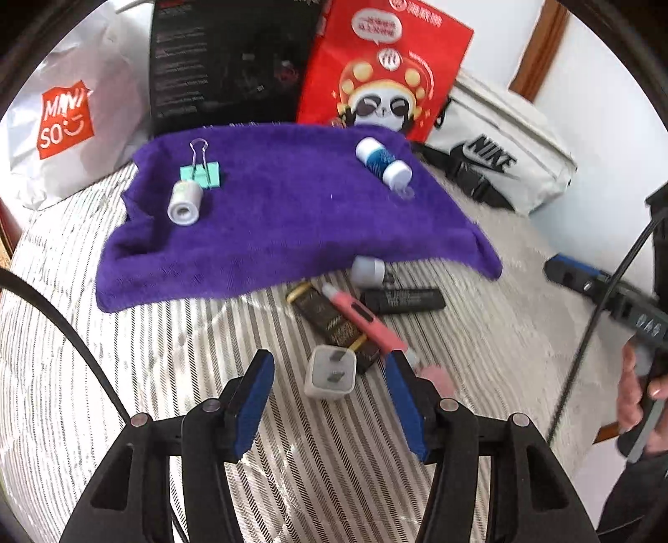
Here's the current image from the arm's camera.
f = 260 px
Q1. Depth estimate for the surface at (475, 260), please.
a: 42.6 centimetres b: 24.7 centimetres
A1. b

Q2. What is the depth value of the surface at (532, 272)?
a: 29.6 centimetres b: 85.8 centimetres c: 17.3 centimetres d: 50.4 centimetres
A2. a

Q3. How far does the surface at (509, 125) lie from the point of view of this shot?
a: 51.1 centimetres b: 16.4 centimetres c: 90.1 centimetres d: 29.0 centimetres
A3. d

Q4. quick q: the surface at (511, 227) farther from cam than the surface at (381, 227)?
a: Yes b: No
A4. a

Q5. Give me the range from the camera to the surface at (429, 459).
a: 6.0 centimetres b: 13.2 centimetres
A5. a

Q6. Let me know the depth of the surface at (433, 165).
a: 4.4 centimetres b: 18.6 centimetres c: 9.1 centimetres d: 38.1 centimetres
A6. d

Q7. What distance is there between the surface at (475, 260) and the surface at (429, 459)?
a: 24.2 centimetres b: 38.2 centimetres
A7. a

